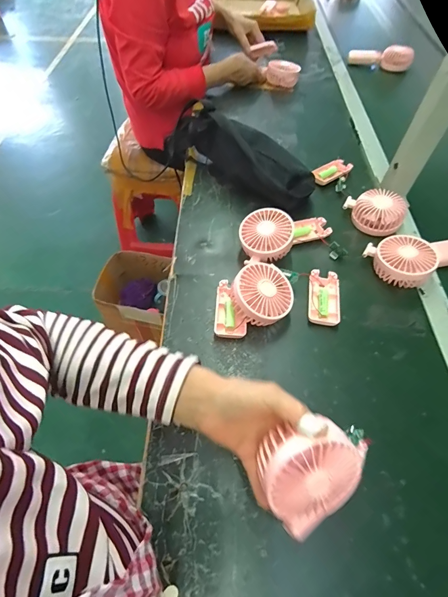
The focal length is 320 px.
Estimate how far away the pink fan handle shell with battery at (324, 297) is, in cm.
49.6
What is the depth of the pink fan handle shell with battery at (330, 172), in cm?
66.9
